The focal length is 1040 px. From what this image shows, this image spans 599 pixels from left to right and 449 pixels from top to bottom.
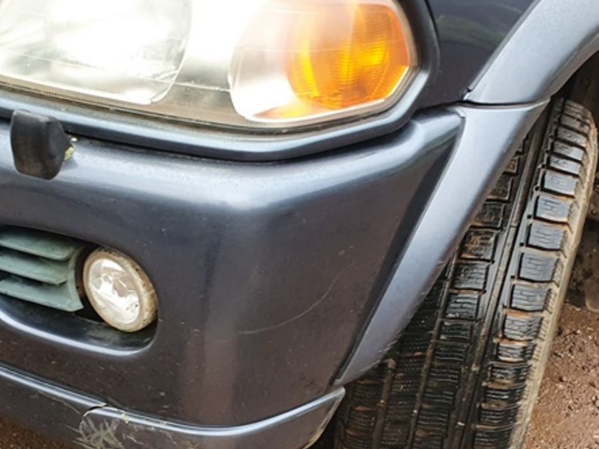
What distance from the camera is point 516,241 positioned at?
1.73 metres

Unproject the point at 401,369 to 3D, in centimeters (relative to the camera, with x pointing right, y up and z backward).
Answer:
(16, -24, -174)

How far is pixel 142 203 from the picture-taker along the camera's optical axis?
49.2 inches

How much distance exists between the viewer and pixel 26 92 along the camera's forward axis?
132cm

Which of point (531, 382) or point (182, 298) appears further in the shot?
point (531, 382)

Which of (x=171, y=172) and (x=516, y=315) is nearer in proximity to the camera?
(x=171, y=172)

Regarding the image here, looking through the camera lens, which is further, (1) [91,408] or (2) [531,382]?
(2) [531,382]

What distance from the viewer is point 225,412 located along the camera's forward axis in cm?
137

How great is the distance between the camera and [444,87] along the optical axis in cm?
144

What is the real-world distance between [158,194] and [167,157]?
0.19 feet

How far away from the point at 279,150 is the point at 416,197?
226 millimetres

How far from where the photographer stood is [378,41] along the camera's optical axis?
53.3 inches

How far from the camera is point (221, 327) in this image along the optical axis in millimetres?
1291

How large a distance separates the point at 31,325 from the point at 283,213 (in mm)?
385

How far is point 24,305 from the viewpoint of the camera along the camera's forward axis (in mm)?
1391

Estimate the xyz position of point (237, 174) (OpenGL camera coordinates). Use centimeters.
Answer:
(-8, 6, -127)

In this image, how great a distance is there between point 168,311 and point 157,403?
5.9 inches

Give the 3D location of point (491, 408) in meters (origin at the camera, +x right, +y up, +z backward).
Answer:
(0.31, -0.30, -1.76)

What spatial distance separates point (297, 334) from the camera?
1366mm

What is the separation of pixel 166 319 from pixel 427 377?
59cm

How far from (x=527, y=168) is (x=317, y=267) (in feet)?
1.86
